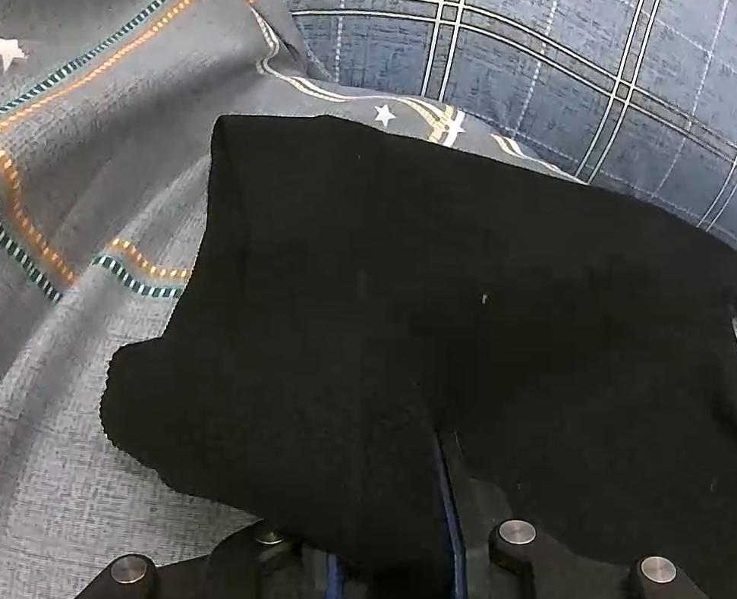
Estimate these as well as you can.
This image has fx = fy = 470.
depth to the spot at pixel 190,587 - 67 millimetres
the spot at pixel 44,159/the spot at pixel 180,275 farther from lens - the spot at pixel 180,275
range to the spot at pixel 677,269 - 220 millimetres
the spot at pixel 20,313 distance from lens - 114 millimetres
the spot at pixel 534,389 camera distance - 146 millimetres
